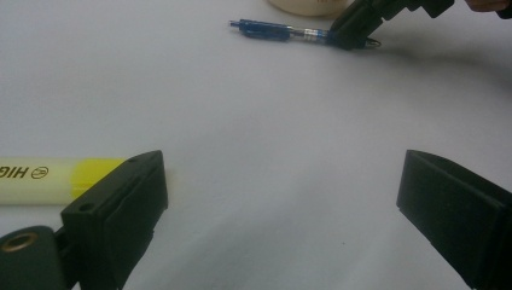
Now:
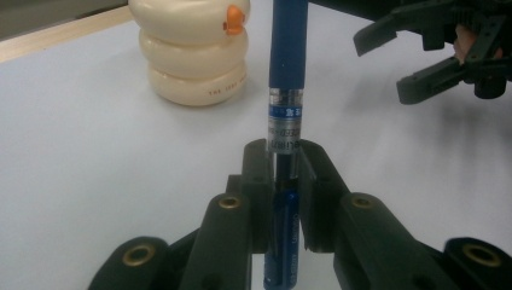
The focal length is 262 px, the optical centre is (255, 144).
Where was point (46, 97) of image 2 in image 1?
out of view
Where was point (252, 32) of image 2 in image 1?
out of view
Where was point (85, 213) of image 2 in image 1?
[211, 60]
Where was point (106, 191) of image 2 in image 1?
[227, 52]
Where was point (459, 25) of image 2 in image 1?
out of view
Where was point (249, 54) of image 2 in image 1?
out of view
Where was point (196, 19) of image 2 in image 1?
out of view
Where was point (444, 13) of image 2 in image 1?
out of view
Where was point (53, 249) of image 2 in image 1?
[190, 75]
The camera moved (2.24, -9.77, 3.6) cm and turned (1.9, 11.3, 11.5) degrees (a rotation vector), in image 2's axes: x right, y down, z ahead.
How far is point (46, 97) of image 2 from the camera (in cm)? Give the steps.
Same point in image 1: out of view, so can't triangulate
Depth ≈ 25.2 cm
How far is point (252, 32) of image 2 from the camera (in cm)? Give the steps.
Same point in image 1: out of view, so can't triangulate
Depth ≈ 38.7 cm
